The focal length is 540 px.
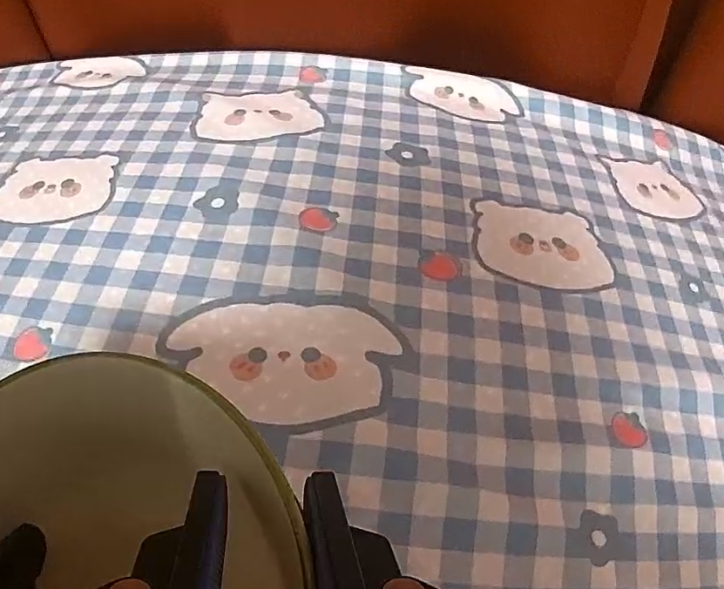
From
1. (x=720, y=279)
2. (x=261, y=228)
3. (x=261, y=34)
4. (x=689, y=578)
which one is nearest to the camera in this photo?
(x=689, y=578)

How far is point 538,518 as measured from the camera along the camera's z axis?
8.76 inches

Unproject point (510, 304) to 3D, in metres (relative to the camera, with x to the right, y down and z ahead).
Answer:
(0.086, 0.004, 0.302)

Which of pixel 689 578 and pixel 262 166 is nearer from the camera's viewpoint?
pixel 689 578

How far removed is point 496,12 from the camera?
16.64 inches

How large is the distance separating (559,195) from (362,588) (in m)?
0.361

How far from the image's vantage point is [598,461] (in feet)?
0.802

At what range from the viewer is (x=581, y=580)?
0.205 meters

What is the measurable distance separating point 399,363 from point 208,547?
0.194 meters

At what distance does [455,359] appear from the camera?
10.74 inches

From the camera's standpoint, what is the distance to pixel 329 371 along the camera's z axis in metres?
0.259

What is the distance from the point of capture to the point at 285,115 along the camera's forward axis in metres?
0.405

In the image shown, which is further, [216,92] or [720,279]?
[216,92]

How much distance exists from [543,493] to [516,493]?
0.014 metres

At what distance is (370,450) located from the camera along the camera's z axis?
0.235 meters

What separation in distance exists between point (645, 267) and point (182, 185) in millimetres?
323

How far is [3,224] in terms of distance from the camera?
303 mm

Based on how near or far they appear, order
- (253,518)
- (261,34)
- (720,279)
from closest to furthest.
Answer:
(253,518), (720,279), (261,34)

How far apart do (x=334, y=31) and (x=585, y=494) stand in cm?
42.1

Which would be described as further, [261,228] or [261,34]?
[261,34]

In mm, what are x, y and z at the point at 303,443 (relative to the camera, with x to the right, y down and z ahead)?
(-25, 67, 233)

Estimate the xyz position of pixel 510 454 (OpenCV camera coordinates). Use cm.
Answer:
(7.3, 7.4, 24.2)

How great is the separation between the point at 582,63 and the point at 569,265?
241 mm
